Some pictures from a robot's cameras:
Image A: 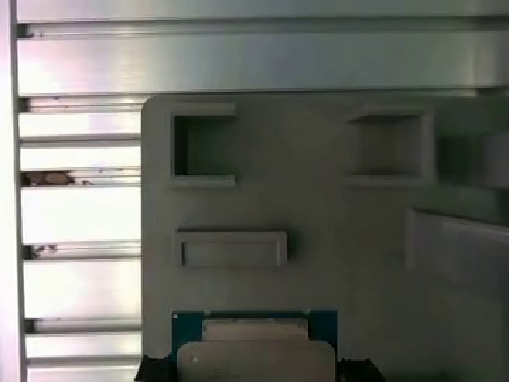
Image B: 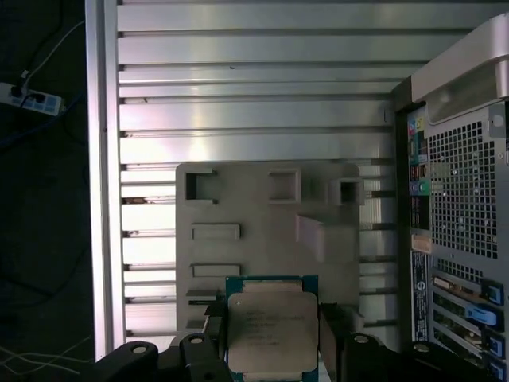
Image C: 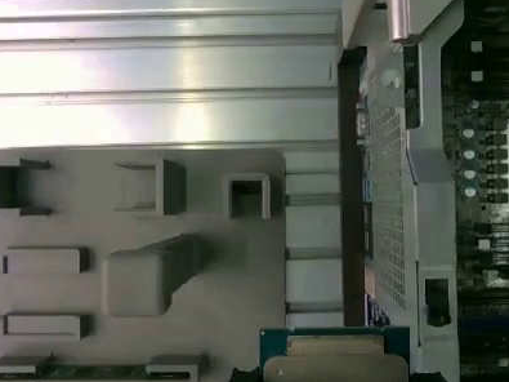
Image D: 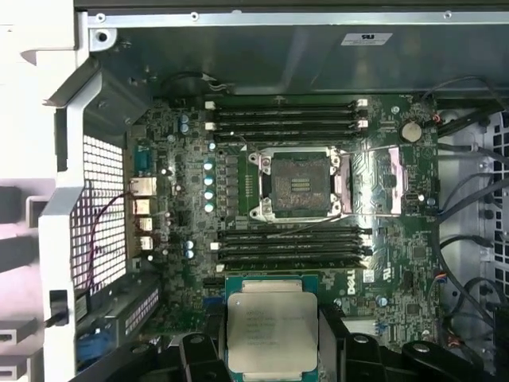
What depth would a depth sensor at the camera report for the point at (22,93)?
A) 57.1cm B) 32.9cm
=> B
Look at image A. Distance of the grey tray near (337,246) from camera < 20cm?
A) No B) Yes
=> A
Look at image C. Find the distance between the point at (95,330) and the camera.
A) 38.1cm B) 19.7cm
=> A
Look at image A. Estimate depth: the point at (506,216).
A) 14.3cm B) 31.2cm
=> B
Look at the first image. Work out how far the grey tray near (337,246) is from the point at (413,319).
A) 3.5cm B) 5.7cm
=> B
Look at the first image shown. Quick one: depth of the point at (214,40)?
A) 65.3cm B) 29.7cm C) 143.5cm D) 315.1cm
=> B
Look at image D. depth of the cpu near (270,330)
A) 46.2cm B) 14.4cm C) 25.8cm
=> B
